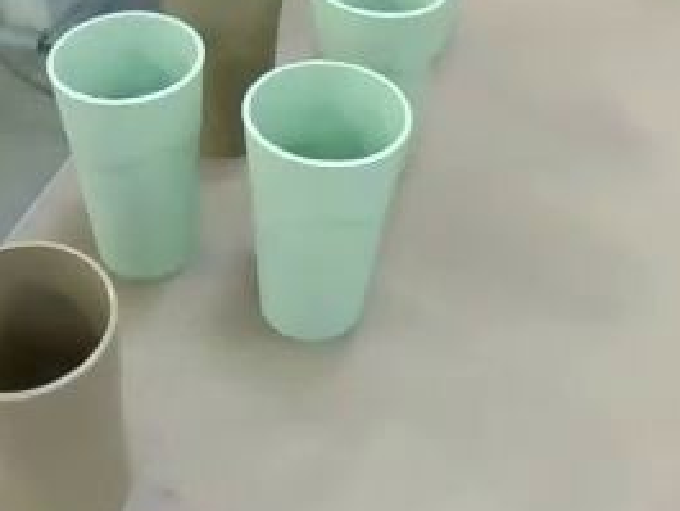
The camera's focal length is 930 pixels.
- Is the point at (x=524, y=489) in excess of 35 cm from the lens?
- Yes.
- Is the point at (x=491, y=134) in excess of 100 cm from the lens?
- No.
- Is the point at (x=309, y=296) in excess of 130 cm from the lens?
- No.
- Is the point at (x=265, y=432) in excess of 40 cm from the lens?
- Yes.
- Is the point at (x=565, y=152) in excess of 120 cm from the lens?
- No.
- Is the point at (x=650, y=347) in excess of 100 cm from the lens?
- No.
